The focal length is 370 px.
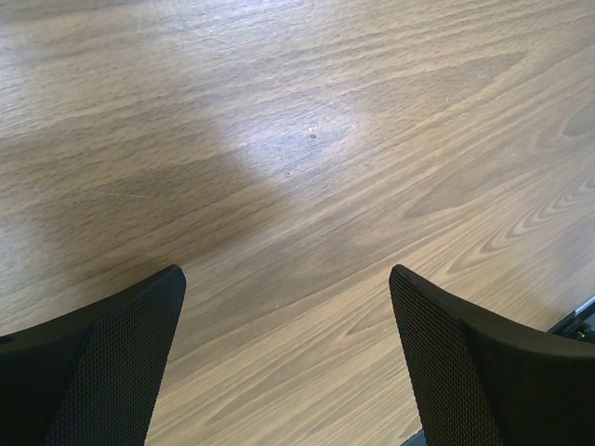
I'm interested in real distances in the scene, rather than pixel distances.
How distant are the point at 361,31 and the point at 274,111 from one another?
0.174 feet

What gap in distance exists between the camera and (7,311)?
0.434 ft

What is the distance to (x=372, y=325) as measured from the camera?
24.5cm

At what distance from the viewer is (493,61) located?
0.205 metres

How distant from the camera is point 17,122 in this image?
113 mm

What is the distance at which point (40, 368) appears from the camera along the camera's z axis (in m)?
0.068

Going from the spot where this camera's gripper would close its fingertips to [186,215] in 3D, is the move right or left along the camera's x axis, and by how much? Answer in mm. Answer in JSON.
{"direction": "left", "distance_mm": 41}

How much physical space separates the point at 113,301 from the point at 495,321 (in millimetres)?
102

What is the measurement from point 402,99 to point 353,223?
68 mm

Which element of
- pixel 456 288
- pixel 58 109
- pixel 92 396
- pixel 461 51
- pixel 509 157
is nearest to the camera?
pixel 92 396

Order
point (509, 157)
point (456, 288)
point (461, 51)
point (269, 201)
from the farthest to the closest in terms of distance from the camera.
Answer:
point (456, 288), point (509, 157), point (461, 51), point (269, 201)

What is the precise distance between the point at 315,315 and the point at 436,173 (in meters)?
0.111

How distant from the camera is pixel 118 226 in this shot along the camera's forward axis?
0.140 metres

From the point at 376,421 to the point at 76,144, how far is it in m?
0.296

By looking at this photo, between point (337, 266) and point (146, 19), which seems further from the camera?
point (337, 266)

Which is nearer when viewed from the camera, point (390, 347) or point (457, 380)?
point (457, 380)

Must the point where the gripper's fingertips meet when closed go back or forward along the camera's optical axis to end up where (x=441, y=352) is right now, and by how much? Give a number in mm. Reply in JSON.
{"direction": "back", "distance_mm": 53}

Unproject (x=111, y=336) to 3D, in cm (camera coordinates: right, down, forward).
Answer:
(-4.8, 2.8, 9.3)

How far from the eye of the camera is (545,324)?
0.410m

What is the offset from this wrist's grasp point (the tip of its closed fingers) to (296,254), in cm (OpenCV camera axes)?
(0.4, -0.5, 4.0)

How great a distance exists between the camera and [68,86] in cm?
11.5

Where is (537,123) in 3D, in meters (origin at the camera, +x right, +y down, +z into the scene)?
(0.165, -0.072, 0.249)

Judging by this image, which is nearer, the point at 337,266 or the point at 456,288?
the point at 337,266

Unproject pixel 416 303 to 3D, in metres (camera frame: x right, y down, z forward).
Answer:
(0.037, 0.025, 0.117)

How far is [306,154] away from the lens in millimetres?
168

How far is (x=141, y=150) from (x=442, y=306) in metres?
0.114

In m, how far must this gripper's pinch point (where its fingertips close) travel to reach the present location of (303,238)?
0.041
